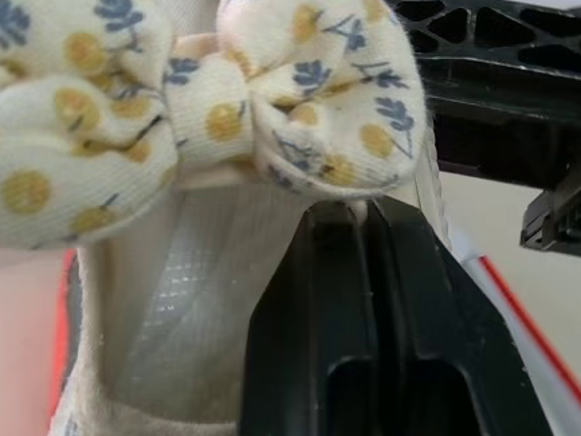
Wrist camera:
What's the depth of point (415, 153) in this frame? (in m) Round it. Around 0.06 metres.
What's the depth of point (175, 307) in this frame? (in m) Round it. Around 0.10 metres.
What's the depth of point (362, 315) in this frame? (in m) Round it. Around 0.06 metres.
What's the depth of point (317, 90) in this frame? (in m) Round it. Around 0.06 metres.
